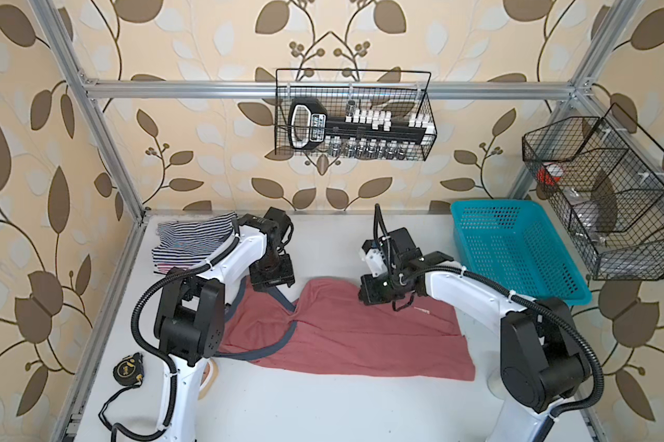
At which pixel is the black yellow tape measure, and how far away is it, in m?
(130, 370), 0.875 m
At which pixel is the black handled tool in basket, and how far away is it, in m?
(309, 123), 0.847 m
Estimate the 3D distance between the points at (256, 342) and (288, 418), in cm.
19.3
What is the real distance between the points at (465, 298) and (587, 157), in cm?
55.8
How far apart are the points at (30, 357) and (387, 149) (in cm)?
89.5
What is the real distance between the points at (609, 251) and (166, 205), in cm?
113.7
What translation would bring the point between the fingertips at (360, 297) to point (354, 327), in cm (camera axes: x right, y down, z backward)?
-1.2, 7.9, -2.4
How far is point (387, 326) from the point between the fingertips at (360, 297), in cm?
10.9
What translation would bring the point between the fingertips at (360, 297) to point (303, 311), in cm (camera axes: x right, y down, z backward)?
-14.1, 4.3, -4.2
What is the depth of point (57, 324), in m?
0.88
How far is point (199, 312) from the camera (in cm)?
57.1
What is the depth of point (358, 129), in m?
0.85
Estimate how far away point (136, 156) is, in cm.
111.1
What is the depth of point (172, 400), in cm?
61.4
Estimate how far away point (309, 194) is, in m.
1.21
